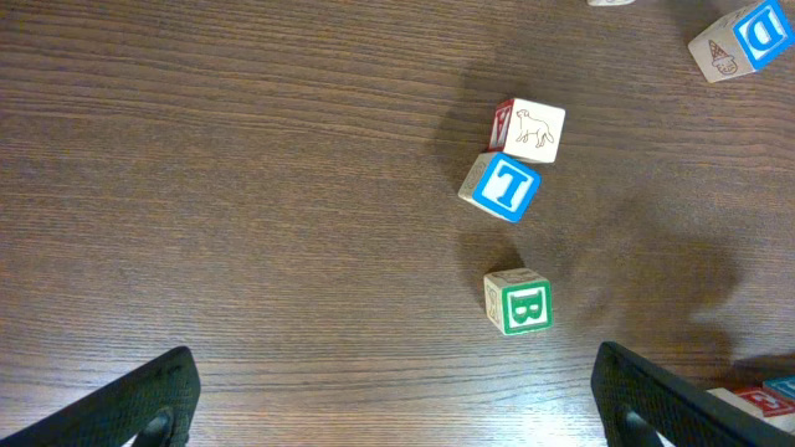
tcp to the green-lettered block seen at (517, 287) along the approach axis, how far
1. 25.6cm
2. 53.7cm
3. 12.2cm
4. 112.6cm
3
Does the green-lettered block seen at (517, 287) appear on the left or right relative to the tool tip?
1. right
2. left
1
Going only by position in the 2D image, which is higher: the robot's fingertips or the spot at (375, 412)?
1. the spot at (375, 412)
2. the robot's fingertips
2
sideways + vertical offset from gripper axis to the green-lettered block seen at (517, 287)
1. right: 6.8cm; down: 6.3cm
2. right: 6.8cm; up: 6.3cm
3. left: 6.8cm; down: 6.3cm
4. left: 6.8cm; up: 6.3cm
1
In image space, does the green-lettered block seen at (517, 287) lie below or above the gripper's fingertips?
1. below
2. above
2
